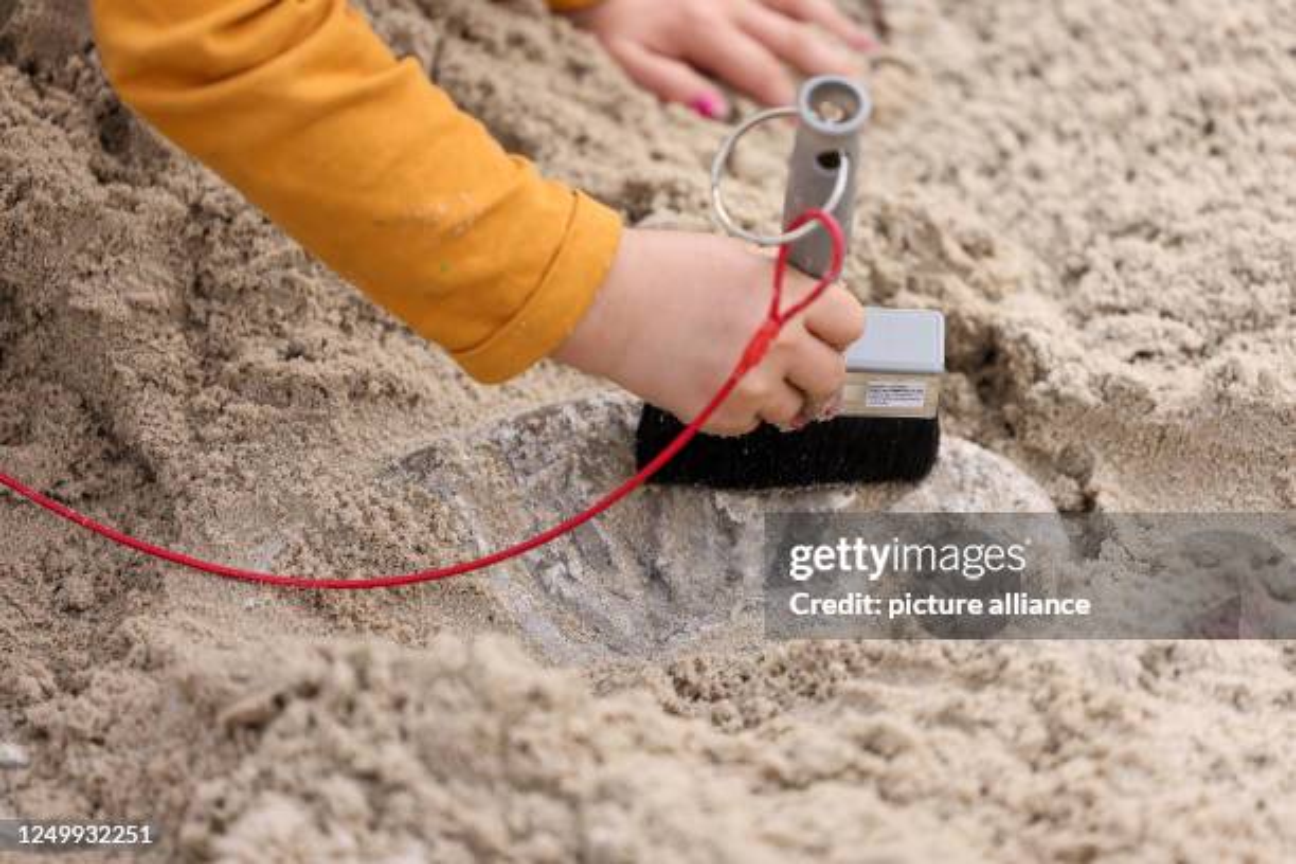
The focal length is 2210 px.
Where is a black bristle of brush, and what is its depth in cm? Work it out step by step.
Position in the image: (793, 454)
Endpoints: (636, 456), (939, 450)
Size in the image = sqrt((939 - 636)^2 + (456 - 450)^2) = 303 px
Physical size: about 10.0 cm
Distance from the camera = focal length * physical size / size in the image = 2210 * 10.0 / 303 = 72.9 cm
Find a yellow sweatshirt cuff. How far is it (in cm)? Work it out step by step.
Position in the image: (551, 297)
Endpoints: (486, 382), (615, 212)
Size in the image = sqrt((615 - 486)^2 + (382 - 212)^2) = 213 px
Physical size: about 6.4 cm
Distance from the camera = focal length * physical size / size in the image = 2210 * 6.4 / 213 = 66.4 cm
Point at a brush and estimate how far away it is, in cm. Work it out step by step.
Position in the image: (873, 361)
Endpoints: (814, 483), (839, 77)
Size in the image = sqrt((839 - 814)^2 + (483 - 77)^2) = 407 px
Physical size: about 13.2 cm
Distance from the camera = focal length * physical size / size in the image = 2210 * 13.2 / 407 = 71.7 cm
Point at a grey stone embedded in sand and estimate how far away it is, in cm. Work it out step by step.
Position in the image: (655, 530)
Endpoints: (407, 479), (1049, 511)
Size in the image = sqrt((1049 - 407)^2 + (511 - 479)^2) = 643 px
Physical size: about 21.2 cm
Distance from the camera = focal length * physical size / size in the image = 2210 * 21.2 / 643 = 72.9 cm
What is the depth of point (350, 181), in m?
0.642
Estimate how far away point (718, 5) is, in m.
0.950
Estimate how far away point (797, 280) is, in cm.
66.5
